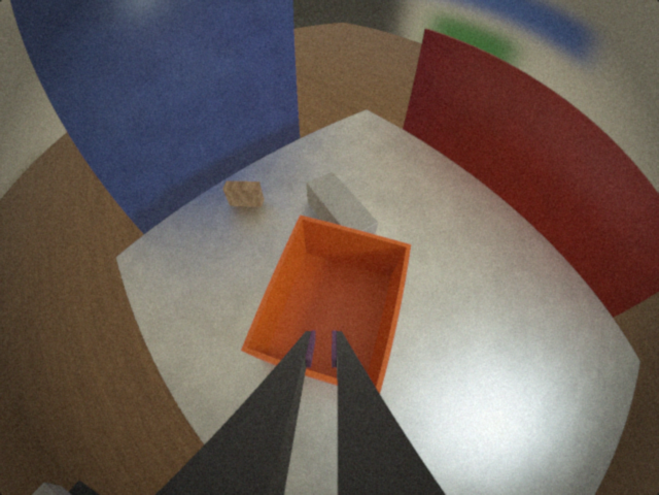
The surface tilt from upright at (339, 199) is 90 degrees.
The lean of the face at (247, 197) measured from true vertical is 0 degrees.
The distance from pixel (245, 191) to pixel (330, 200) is 5.1 inches.
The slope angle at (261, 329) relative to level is 89 degrees.
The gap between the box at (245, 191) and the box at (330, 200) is 2.8 inches.
